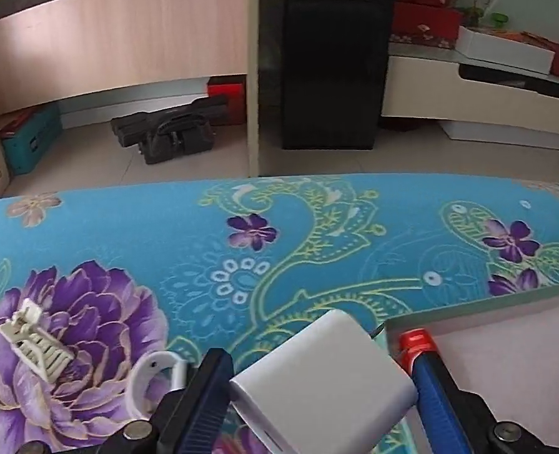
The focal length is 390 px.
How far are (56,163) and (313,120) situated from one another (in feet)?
3.253

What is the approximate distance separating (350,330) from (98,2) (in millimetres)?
1406

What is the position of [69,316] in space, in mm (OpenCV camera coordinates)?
(-170, 68, 270)

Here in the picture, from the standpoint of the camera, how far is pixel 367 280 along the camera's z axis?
0.292 metres

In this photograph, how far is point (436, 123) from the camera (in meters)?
1.511

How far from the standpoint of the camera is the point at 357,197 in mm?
365

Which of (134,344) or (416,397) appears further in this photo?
(134,344)

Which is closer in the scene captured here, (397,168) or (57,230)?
(57,230)

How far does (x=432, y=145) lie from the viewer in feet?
4.473

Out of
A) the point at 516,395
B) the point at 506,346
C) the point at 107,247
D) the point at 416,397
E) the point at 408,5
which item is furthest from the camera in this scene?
the point at 408,5

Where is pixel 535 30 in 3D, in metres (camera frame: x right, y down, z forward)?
(1.170, -0.970, 1.342)

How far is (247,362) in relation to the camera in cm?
24.3

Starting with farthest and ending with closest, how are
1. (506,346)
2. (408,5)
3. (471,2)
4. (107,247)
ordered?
(471,2), (408,5), (107,247), (506,346)

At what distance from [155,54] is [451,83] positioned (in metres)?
1.036

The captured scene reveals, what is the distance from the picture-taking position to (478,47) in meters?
1.149

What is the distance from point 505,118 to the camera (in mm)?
1266

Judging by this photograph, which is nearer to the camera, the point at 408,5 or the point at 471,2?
the point at 408,5

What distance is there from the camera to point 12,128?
1.170 meters

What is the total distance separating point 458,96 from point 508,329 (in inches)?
47.20

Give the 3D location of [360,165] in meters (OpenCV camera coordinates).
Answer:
(0.263, -0.206, 1.236)

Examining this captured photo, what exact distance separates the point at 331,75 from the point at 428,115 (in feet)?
1.294

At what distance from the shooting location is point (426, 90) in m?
1.196

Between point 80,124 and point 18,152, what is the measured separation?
38.6cm
